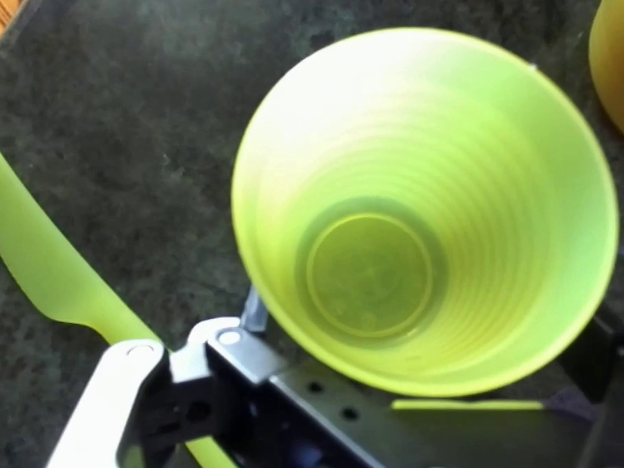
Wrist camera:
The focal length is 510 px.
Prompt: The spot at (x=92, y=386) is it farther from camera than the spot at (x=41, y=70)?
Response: nope

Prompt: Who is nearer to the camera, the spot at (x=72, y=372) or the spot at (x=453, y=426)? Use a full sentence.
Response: Of the two, the spot at (x=72, y=372) and the spot at (x=453, y=426), the one nearest the camera is the spot at (x=453, y=426).

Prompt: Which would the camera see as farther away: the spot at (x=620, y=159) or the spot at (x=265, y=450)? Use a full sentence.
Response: Given the spot at (x=620, y=159) and the spot at (x=265, y=450), the farther one from the lens is the spot at (x=620, y=159).

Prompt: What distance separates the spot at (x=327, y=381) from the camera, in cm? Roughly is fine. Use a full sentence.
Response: The distance from the camera to the spot at (x=327, y=381) is 9 cm.

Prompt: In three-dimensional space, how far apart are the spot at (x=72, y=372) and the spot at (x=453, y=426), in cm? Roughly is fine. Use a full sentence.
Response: As the crow flies, the spot at (x=72, y=372) to the spot at (x=453, y=426) is 13 cm.

